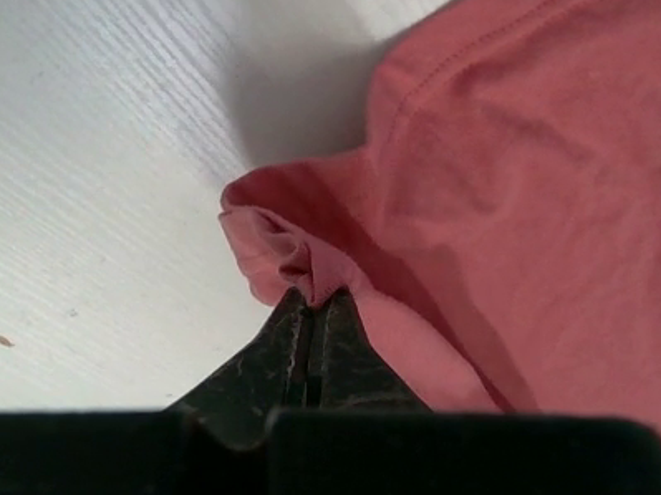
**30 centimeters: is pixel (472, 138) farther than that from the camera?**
no

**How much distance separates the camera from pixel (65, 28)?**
17.1 centimeters

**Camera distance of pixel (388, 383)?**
9.0 centimeters

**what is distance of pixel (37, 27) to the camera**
16.9 centimeters

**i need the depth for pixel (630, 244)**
25.8 centimeters

